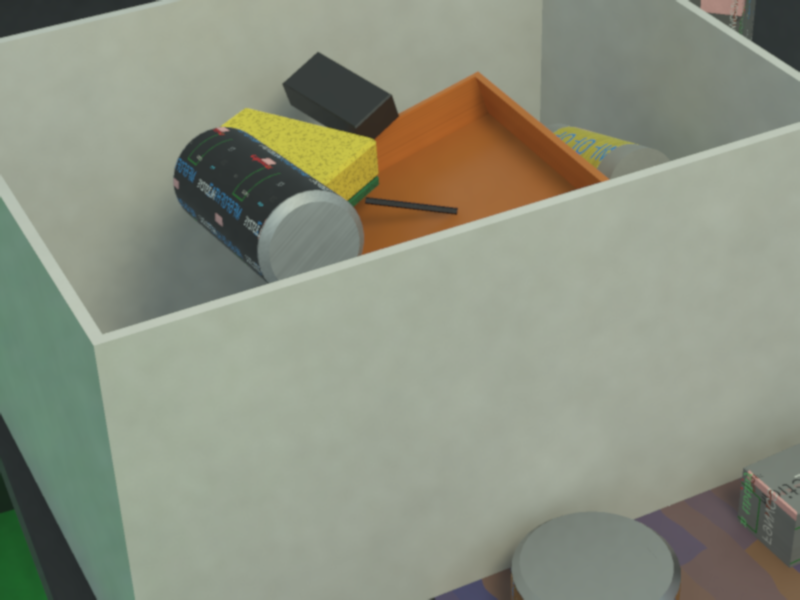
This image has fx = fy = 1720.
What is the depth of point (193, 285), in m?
1.094
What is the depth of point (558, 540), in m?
0.879
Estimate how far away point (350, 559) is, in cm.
85.4
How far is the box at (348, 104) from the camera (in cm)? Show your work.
True size ≈ 6.6 cm
Edges: (294, 72), (387, 127)
Apparent size = √((387 − 294)² + (127 − 72)²) = 108 px
Depth = focal length × true size / apparent size = 1720 × 6.6 / 108 = 105.1 cm
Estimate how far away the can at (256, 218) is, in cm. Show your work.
True size ≈ 5.1 cm
Edges: (230, 249), (300, 169)
Apparent size = √((300 − 230)² + (249 − 169)²) = 106 px
Depth = focal length × true size / apparent size = 1720 × 5.1 / 106 = 82.8 cm
